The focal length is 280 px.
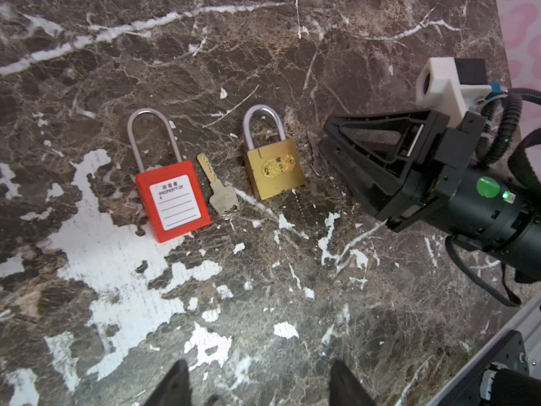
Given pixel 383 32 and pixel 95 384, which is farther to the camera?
pixel 383 32

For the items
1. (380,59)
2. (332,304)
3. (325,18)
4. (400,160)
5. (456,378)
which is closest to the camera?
(400,160)

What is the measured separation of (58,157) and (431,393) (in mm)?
435

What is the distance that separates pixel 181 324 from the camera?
20.3 centimetres

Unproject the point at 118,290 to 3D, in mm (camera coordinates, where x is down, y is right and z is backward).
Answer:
(56, -104, -185)

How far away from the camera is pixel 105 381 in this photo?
177 millimetres

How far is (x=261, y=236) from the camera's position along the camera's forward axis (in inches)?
9.53

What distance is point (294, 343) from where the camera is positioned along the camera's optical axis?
0.815ft

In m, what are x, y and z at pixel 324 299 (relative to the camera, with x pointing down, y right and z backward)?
(0.087, 0.051, -0.269)

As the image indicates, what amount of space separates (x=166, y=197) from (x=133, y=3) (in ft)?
0.452

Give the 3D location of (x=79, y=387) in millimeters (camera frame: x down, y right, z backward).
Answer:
(110, -122, -170)

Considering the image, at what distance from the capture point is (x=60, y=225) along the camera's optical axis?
17.3 centimetres

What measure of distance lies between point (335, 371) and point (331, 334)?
0.655 feet

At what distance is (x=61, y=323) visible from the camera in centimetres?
16.8

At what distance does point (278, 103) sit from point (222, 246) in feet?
0.432

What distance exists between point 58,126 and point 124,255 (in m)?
0.089

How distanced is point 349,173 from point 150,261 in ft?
0.612

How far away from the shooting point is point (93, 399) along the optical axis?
17.2 centimetres

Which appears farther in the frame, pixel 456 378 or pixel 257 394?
pixel 456 378

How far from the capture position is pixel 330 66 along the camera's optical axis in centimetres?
29.7

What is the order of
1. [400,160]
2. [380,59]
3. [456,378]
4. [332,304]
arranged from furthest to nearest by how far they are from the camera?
[456,378], [380,59], [332,304], [400,160]

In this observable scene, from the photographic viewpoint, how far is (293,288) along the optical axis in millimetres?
253
